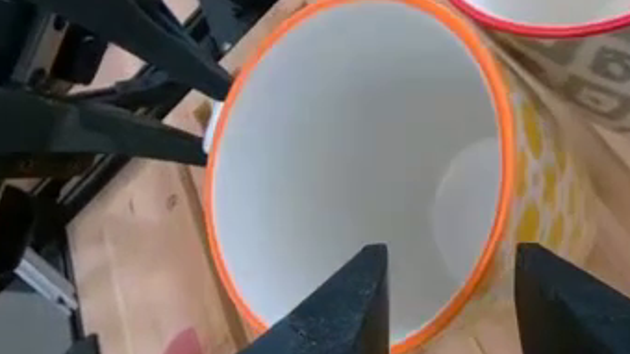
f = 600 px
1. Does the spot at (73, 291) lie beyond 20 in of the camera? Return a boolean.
True
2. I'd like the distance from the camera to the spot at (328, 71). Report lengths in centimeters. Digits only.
17.0
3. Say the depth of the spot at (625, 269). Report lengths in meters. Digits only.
0.187
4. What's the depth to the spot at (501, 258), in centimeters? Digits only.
11.9
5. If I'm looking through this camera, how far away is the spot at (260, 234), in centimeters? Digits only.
16.2
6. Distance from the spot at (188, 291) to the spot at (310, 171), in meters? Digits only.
0.423
